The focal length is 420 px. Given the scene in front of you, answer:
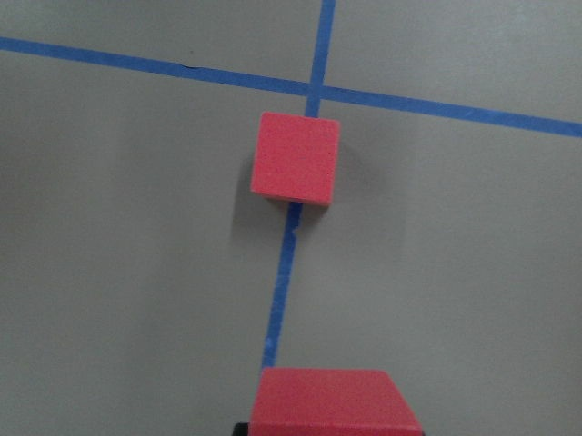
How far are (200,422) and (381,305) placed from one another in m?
0.158

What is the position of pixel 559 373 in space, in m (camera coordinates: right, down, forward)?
(0.184, 0.108, 0.286)

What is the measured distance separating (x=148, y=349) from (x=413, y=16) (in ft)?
1.023

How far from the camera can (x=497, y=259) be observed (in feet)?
0.959

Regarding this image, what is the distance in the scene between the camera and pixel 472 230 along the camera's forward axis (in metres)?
0.294

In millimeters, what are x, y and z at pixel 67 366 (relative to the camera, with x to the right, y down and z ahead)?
(-170, 114, 318)

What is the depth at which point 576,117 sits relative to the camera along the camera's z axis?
0.954ft

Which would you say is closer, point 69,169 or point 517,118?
point 517,118

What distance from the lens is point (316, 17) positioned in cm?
30.8

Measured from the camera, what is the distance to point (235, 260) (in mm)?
309

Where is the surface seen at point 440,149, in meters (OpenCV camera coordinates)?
(0.106, -0.048, 0.298)

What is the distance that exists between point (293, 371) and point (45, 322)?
243mm

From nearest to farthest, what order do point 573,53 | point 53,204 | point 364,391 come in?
1. point 364,391
2. point 573,53
3. point 53,204

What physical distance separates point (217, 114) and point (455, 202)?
0.602 ft

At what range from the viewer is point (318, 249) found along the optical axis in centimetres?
30.3

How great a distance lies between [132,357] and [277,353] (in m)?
0.110

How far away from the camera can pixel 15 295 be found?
0.324 meters

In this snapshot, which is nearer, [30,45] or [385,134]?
[385,134]

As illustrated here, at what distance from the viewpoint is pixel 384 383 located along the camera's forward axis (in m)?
0.158

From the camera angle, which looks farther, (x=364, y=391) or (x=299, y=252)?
(x=299, y=252)

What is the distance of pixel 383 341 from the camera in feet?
0.975

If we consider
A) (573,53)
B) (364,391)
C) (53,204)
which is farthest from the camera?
(53,204)

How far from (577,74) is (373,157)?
15.3cm
